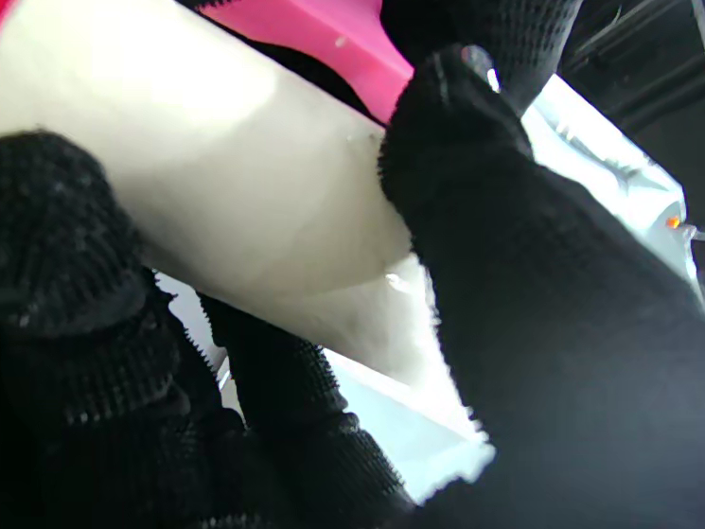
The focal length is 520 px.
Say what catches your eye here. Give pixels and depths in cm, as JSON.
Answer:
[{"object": "roll", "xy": [190, 151], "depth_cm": 9.0}]

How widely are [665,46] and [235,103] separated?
428.5 cm

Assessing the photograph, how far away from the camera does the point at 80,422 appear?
0.242 ft

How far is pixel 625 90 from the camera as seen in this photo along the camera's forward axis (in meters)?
3.76

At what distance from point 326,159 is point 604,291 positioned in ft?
0.17

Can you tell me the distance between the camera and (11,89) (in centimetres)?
8.0

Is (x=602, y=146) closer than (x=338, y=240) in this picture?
No

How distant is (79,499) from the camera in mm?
74

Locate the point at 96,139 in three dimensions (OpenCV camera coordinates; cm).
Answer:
(-4.5, -2.2, 8.6)

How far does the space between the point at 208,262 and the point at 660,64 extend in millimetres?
4225

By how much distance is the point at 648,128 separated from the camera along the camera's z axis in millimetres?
3577

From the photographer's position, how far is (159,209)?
9.3 cm

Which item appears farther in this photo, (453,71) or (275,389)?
(275,389)

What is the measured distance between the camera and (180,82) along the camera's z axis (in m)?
0.09

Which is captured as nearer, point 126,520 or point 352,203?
point 126,520

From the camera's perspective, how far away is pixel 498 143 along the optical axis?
8.0 centimetres

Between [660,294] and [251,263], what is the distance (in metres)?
0.07

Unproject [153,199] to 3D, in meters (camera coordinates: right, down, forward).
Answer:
(-0.037, -0.012, 0.092)
